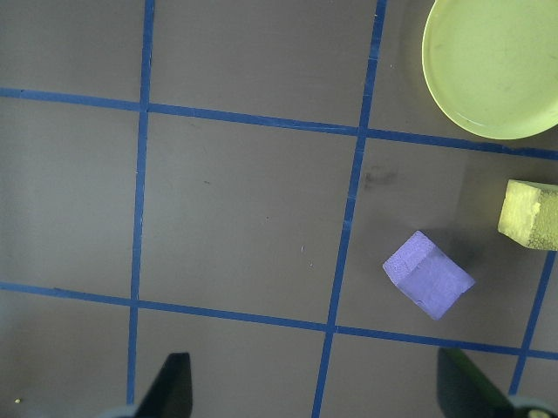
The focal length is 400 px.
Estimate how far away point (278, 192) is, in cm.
46.4
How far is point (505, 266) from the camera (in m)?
0.471
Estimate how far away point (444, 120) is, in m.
0.438
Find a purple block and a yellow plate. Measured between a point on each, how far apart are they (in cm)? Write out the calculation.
Purple block: at (419, 269), depth ≈ 41.4 cm
Yellow plate: at (491, 50), depth ≈ 41.9 cm
Gap across the image ≈ 24.1 cm
Depth gap = 41.9 - 41.4 = 0.5 cm
Total distance = sqrt(gap across the image^2 + depth gap^2) = sqrt(24.1^2 + 0.5^2) = 24.1 cm
